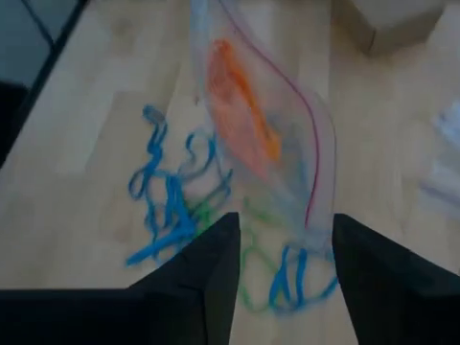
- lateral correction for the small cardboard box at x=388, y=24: right
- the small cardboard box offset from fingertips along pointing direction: 34.2cm
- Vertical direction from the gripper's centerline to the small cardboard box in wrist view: up
